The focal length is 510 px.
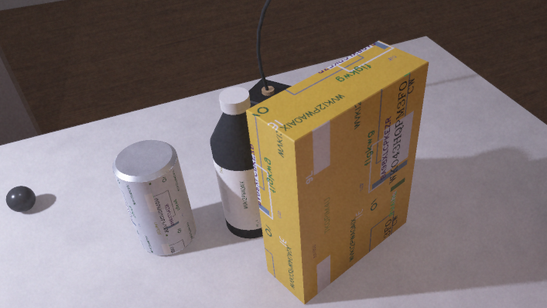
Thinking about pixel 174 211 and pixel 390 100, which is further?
pixel 174 211

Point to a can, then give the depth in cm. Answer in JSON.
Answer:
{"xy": [155, 196], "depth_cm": 52.4}

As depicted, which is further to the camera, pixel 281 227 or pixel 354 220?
pixel 354 220

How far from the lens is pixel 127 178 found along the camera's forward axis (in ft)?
1.677

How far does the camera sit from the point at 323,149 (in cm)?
41.3

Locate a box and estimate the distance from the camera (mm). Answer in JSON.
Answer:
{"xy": [336, 164], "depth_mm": 435}

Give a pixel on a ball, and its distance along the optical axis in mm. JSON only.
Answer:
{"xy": [20, 199], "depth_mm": 639}

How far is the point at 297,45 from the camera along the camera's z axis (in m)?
2.759

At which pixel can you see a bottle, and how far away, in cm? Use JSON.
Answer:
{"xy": [236, 165], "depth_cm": 52.3}

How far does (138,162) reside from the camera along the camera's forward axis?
0.526 m

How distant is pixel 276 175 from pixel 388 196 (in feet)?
0.510

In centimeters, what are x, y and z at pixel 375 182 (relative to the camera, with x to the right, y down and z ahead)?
(10.1, 2.8, 49.8)

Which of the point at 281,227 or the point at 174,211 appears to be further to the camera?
the point at 174,211

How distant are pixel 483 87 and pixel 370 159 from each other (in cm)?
42.4

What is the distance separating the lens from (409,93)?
46.1 centimetres

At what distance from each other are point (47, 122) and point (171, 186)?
2057mm

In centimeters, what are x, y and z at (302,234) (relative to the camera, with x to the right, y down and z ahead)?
(2.6, 7.2, 45.3)

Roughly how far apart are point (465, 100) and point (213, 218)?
430 mm

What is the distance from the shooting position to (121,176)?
515mm

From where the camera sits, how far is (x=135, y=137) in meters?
0.765

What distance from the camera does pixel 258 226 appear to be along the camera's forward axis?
0.584m
